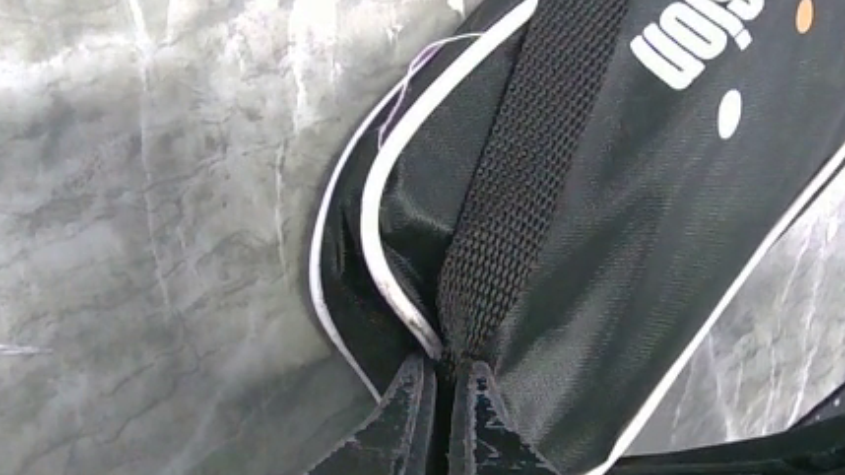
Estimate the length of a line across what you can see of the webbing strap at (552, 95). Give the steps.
Actual span ≈ 2.0 cm
Opposite edges: (509, 79), (592, 110)
Span in the image = sqrt((592 - 509)^2 + (110 - 79)^2) = 89 px
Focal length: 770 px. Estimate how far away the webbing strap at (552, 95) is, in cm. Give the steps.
Depth = focal length * actual span / span in the image = 770 * 2.0 / 89 = 17.3 cm
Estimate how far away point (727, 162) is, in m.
0.20
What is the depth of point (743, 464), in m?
0.17
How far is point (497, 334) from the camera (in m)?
0.15
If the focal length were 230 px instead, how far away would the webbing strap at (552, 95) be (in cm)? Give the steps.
Depth = focal length * actual span / span in the image = 230 * 2.0 / 89 = 5.2 cm
